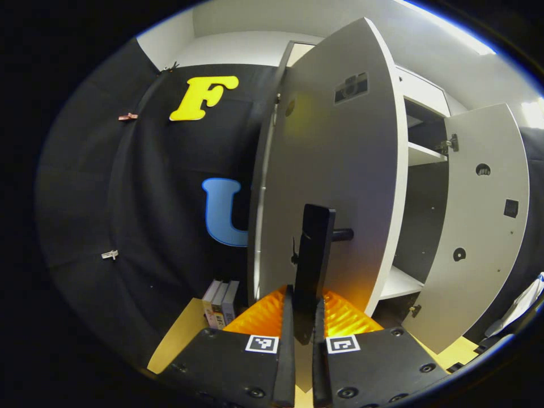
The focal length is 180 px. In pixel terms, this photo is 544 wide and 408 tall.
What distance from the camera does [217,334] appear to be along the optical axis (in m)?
0.065

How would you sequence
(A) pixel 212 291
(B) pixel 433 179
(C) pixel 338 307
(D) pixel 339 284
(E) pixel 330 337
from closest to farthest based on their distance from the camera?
1. (E) pixel 330 337
2. (C) pixel 338 307
3. (D) pixel 339 284
4. (B) pixel 433 179
5. (A) pixel 212 291

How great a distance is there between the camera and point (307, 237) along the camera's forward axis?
0.112 metres

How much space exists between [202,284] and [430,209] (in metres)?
0.945

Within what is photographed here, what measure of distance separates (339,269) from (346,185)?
82 mm

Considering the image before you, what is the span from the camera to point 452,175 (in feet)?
0.961

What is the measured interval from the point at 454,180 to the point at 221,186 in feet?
2.505

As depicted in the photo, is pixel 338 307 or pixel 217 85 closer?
pixel 338 307

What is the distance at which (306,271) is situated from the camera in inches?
4.39

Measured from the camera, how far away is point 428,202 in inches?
15.83

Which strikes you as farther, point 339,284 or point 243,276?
point 243,276

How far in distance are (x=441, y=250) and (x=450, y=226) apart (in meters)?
0.081

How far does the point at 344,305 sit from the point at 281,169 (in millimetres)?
214

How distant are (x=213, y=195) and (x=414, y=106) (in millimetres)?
754

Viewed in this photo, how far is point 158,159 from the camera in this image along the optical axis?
639 mm

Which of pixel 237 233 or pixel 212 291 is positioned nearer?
pixel 212 291

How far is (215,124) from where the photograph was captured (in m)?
0.656

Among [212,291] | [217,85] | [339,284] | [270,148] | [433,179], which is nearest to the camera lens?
[339,284]

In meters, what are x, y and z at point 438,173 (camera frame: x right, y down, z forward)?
(0.477, -0.110, 0.356)

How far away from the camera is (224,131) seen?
0.663m

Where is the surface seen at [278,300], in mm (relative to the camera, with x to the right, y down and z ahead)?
(2, 77, 111)

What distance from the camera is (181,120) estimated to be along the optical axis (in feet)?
2.086

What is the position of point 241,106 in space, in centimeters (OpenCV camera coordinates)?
(-14.8, -46.6, 66.0)
